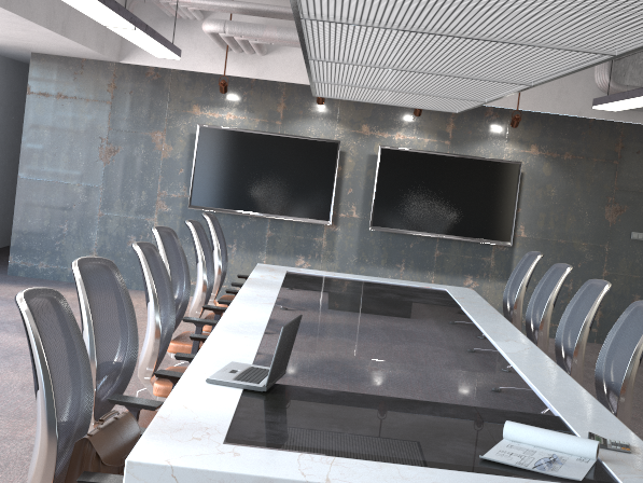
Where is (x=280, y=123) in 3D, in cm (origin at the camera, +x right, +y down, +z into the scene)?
(-46, -134, 1077)

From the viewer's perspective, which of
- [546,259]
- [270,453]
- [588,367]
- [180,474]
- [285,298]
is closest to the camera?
[180,474]

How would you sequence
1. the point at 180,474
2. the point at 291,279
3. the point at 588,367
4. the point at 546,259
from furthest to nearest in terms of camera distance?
the point at 546,259
the point at 588,367
the point at 291,279
the point at 180,474

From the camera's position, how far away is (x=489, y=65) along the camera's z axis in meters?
4.93

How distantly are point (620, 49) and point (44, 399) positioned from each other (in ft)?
8.46

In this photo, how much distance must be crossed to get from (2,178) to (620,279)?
318 inches

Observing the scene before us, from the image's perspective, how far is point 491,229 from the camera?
10.7m

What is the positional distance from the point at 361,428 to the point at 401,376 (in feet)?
3.25

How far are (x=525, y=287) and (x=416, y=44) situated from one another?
3766 mm

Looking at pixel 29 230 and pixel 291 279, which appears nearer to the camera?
pixel 291 279

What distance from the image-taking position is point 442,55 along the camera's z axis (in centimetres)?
476

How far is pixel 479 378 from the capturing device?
472 cm

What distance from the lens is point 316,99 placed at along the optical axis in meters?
10.7

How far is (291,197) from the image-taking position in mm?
10710

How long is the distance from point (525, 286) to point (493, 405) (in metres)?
3.72

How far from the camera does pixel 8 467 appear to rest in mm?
4898

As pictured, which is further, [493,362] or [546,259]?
[546,259]

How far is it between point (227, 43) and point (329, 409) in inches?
263

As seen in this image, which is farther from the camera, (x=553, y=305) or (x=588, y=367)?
(x=588, y=367)

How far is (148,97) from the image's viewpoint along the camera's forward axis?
35.3 ft

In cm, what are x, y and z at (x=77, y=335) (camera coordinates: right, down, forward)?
(-88, 34, 348)

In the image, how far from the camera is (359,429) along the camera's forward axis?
358 centimetres

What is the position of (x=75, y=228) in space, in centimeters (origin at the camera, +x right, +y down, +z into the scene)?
(-279, -16, 1088)
